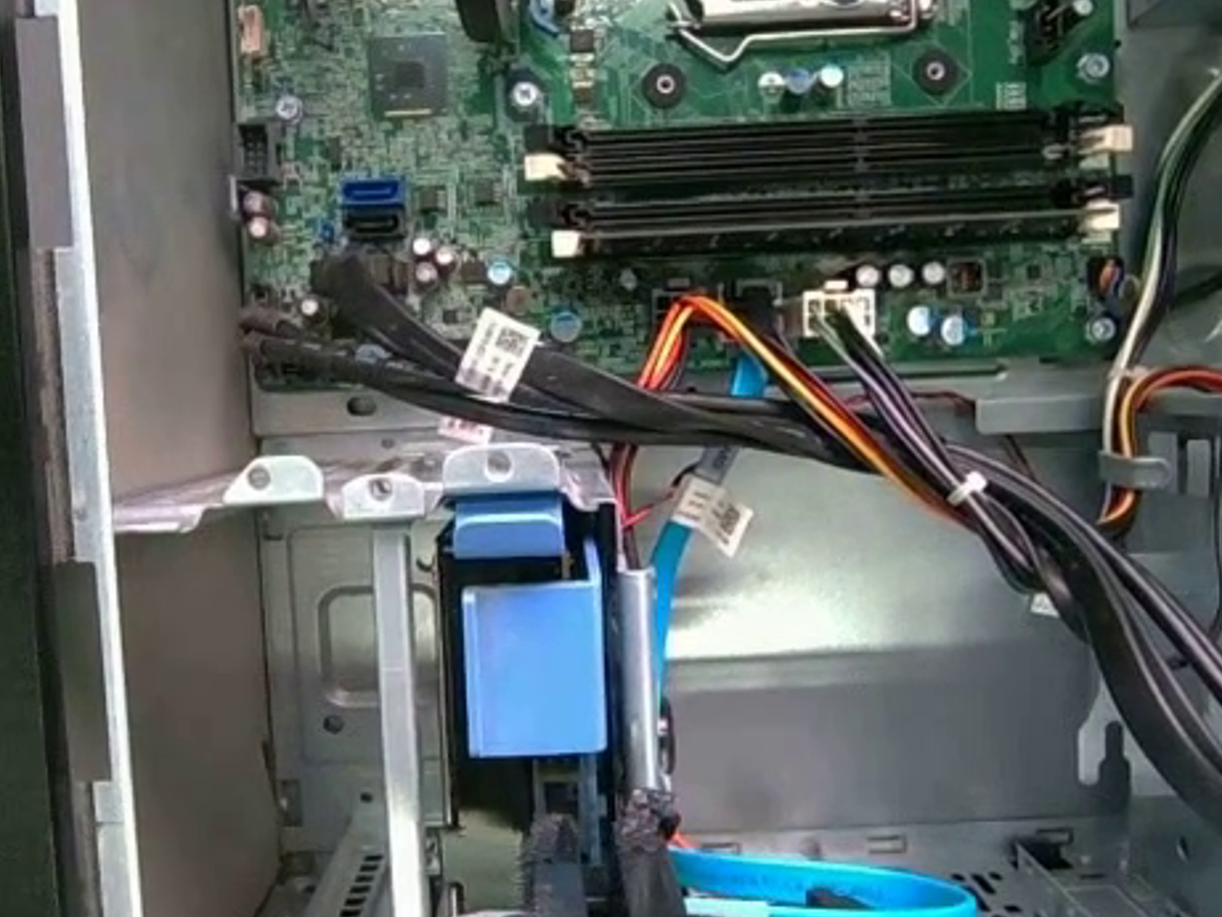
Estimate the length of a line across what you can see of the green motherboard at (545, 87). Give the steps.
Actual size: about 24.4 cm
Opposite edges: (237, 87), (1114, 87)
Apparent size = 1114 - 237 = 877 px
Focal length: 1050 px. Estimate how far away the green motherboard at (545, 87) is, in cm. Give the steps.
Distance = focal length * actual size / apparent size = 1050 * 24.4 / 877 = 29.2 cm
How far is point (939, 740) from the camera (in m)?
0.32
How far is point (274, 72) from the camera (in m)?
0.29
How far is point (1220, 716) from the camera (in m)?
0.24
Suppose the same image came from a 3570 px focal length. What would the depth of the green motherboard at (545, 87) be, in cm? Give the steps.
Distance = focal length * actual size / apparent size = 3570 * 24.4 / 877 = 99.3 cm
